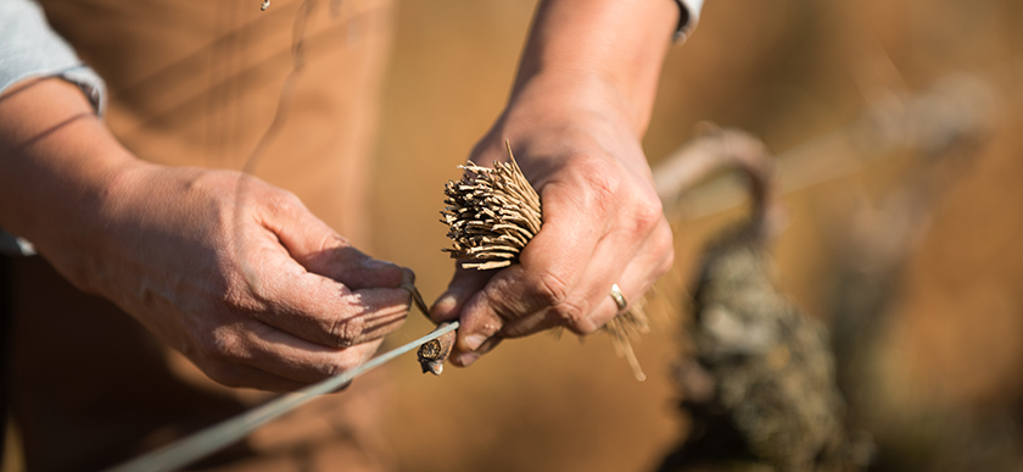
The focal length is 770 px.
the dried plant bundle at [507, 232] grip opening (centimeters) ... 4
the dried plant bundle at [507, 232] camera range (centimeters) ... 31
